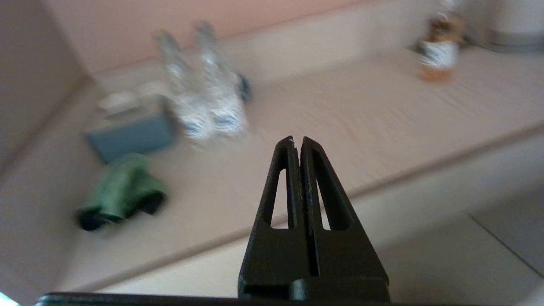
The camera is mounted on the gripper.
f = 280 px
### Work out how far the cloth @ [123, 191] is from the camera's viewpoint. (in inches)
Its depth is about 17.5 in.

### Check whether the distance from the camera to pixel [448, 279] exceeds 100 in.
No

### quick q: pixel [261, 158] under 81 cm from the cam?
Yes

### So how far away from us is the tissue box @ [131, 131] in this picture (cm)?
Roughly 59.1 cm from the viewpoint.

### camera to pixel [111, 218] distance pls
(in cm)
Close to 43.0 cm.

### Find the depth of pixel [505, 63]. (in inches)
25.8 in from the camera.

